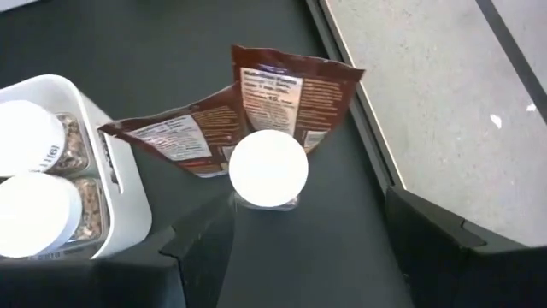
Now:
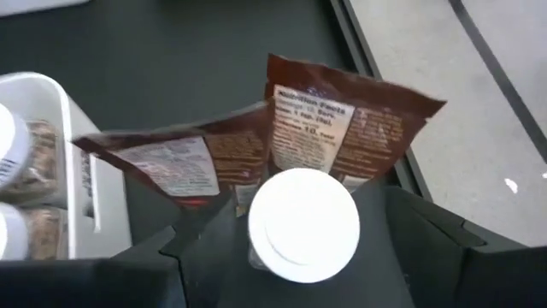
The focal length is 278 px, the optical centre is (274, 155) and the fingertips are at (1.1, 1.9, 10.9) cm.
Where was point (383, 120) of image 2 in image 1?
[325, 86]
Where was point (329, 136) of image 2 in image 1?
[288, 102]
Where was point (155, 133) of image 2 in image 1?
[155, 116]
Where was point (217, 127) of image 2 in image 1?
[199, 106]
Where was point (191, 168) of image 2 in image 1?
[185, 137]
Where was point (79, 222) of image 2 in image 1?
[110, 188]
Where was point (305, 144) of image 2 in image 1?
[272, 109]
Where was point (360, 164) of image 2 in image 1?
[317, 121]
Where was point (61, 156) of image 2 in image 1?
[86, 139]
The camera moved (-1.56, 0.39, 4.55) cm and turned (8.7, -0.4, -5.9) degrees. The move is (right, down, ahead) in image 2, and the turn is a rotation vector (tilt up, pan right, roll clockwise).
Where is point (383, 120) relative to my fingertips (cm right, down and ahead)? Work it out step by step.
Same point in image 1: (325, 86)
Lens distortion: small
Without the rotation = (325, 86) rotated by (-8.7, 0.4, 5.9) degrees = (330, 135)
Shift in x = 330 − 383 = -53 px
Pixels from centre = 330 − 274 = 56 px
Depth = (focal length × move right − pixels from centre × move ahead) ÷ shift = (278 × (-1.56) − 56 × 4.55) ÷ (-53) = (-433.68 − 254.8) ÷ (-53) = -688.48 ÷ (-53) = 13.0 cm
Right of the camera = (x − centre x) × depth ÷ focal length = (383 − 274) × 13.0 ÷ 278 = 5.1 cm
Down from the camera = (y − centre y) × depth ÷ focal length = (120 − 155) × 13.0 ÷ 278 = -1.6 cm
Offset = (right, down, depth) − fingertips = (5.1, -1.6, 13.0) − (1.1, 1.9, 10.9) = (4.0, -3.5, 2.1) cm
Is that point where the fingertips would close? no
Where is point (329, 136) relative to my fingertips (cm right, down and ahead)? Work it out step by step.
Same point in image 1: (288, 102)
Lens distortion: small
Without the rotation = (288, 102) rotated by (-8.7, 0.4, 5.9) degrees = (293, 147)
Shift in x = 293 − 329 = -36 px
Pixels from centre = 293 − 274 = 19 px
Depth = (focal length × move right − pixels from centre × move ahead) ÷ shift = (278 × (-1.56) − 19 × 4.55) ÷ (-36) = (-433.68 − 86.45) ÷ (-36) = -520.13 ÷ (-36) = 14.4 cm
Right of the camera = (x − centre x) × depth ÷ focal length = (329 − 274) × 14.4 ÷ 278 = 2.8 cm
Down from the camera = (y − centre y) × depth ÷ focal length = (136 − 155) × 14.4 ÷ 278 = -1.0 cm
Offset = (right, down, depth) − fingertips = (2.8, -1.0, 14.4) − (1.1, 1.9, 10.9) = (1.7, -2.9, 3.5) cm
Is that point where the fingertips would close? no
